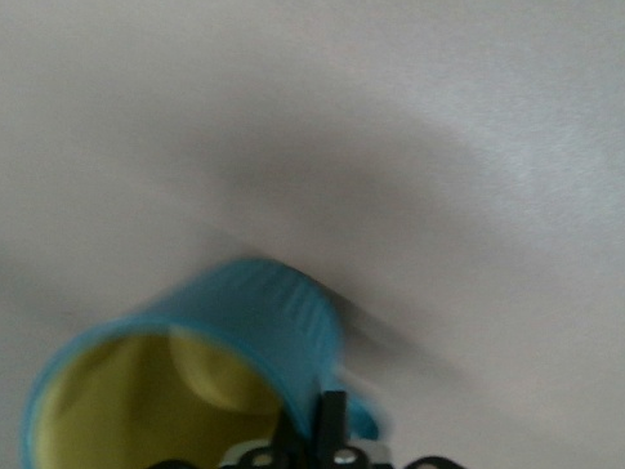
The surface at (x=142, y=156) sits 21 centimeters from the camera.
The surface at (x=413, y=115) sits 19 centimeters from the camera.
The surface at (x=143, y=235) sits 22 centimeters from the camera.
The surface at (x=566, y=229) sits 19 centimeters from the camera.
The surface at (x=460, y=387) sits 20 centimeters from the camera.
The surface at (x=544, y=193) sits 18 centimeters from the camera.
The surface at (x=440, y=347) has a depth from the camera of 20 centimeters.
